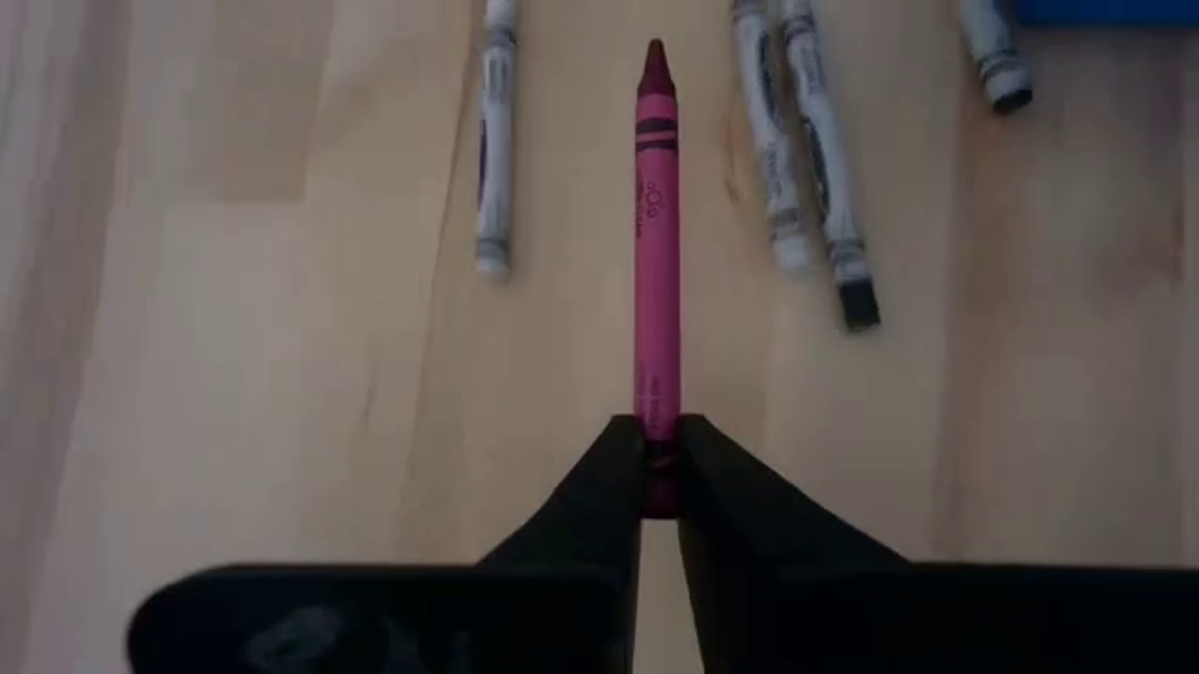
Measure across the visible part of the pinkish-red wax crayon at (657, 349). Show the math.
Actual size ≈ 8.9 cm
Endpoints: (657, 40), (657, 517)
Apparent size = 517 - 40 = 477 px
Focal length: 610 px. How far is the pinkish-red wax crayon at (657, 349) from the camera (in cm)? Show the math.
Depth = focal length × actual size / apparent size = 610 × 8.9 / 477 = 11.4 cm
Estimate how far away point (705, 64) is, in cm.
16.3
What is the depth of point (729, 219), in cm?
15.7
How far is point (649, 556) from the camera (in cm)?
15.0
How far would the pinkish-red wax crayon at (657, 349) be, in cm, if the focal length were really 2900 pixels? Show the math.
Depth = focal length × actual size / apparent size = 2900 × 8.9 / 477 = 54.1 cm
